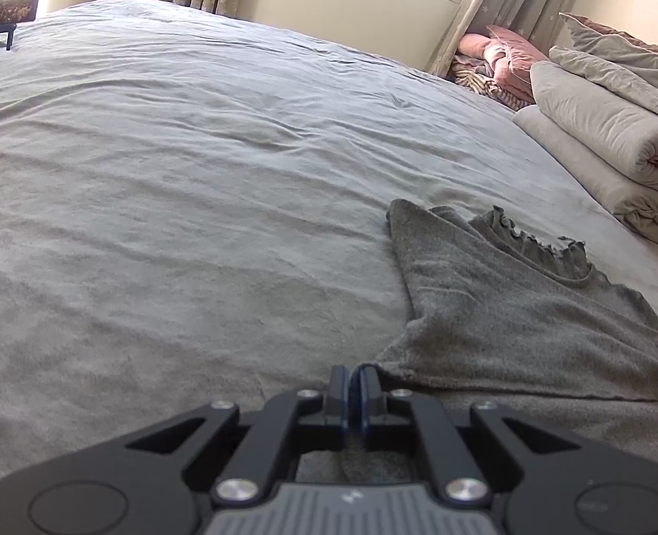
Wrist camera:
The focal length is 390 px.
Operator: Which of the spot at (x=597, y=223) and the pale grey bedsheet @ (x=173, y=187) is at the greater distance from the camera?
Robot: The spot at (x=597, y=223)
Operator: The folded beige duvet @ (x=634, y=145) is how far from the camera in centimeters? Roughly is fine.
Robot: 55cm
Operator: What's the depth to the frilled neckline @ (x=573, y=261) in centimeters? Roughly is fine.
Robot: 33cm
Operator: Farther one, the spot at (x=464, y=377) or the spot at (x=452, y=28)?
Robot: The spot at (x=452, y=28)
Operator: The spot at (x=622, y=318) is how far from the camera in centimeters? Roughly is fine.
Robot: 29cm
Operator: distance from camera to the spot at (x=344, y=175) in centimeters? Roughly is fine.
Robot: 33cm
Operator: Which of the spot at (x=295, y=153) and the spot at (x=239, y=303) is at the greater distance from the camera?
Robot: The spot at (x=295, y=153)
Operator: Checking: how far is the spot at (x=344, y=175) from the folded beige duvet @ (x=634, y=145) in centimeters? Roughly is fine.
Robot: 63cm
